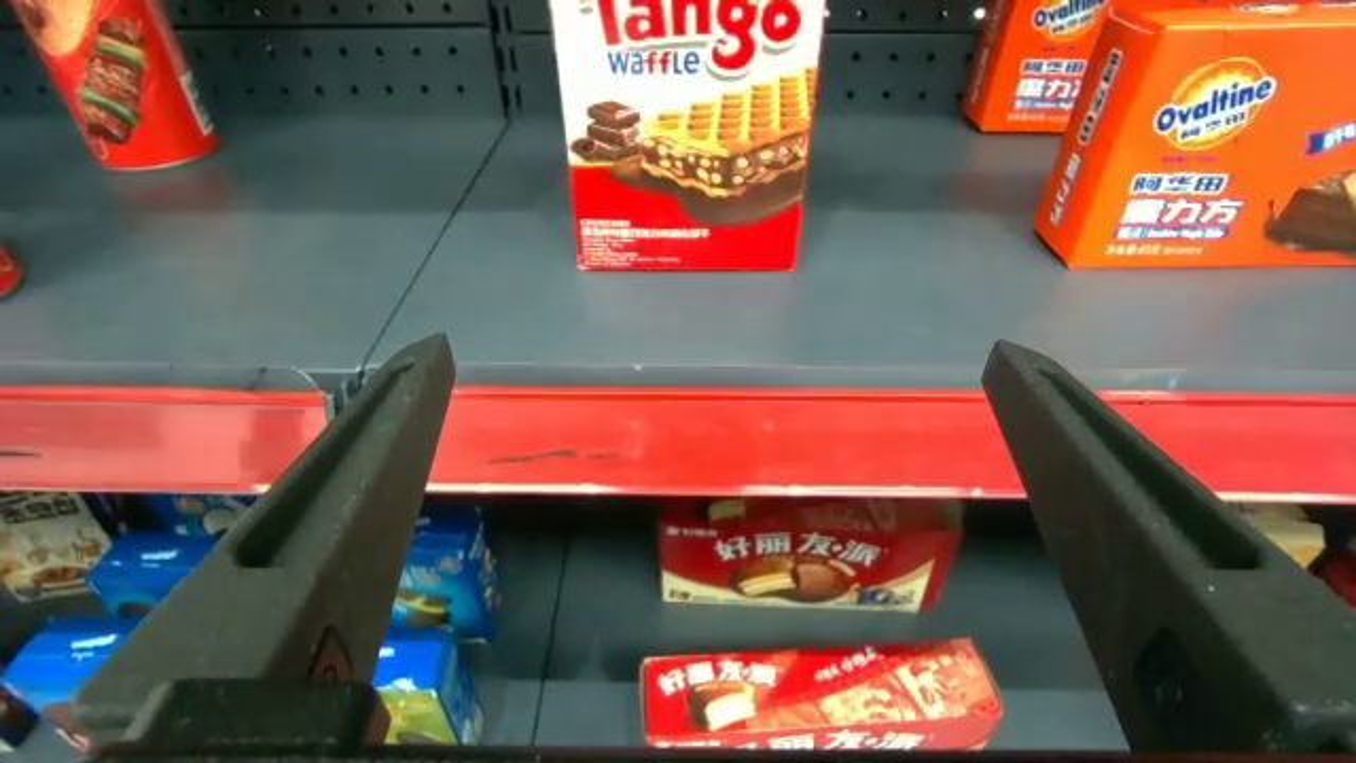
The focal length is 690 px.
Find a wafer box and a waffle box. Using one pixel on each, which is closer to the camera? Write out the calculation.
Wafer box: at (869, 698), depth: about 49.3 cm
Waffle box: at (689, 73), depth: about 28.4 cm
Comparison: 28.4 < 49.3
Closer: waffle box
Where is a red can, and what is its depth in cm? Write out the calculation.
Location: (106, 41)
Opposite edges: (65, 99), (177, 43)
Size in the image = sqrt((177 - 65)^2 + (99 - 43)^2) = 125 px
Real size: about 6.8 cm
Depth = focal length * real size / size in the image = 690 * 6.8 / 125 = 37.5 cm
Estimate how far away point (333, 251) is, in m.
0.34
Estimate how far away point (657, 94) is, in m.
0.29
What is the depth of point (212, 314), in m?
0.29
